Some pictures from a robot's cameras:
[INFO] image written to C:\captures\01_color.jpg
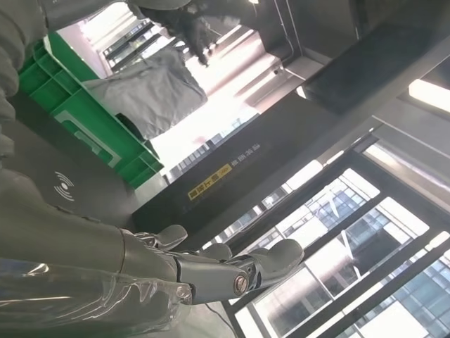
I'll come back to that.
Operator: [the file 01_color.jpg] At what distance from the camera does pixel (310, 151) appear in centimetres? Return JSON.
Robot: {"result_cm": 49.5}
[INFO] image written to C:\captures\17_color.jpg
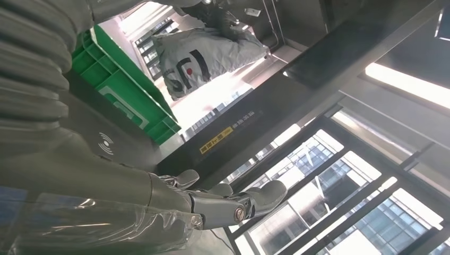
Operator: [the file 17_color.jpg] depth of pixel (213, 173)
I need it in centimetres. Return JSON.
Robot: {"result_cm": 49.8}
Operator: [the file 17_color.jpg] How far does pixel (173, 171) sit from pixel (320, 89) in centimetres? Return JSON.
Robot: {"result_cm": 38.7}
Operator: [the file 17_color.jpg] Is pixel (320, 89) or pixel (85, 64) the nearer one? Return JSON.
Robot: {"result": "pixel (320, 89)"}
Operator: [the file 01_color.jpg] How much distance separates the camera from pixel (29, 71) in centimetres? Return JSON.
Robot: {"result_cm": 56.0}
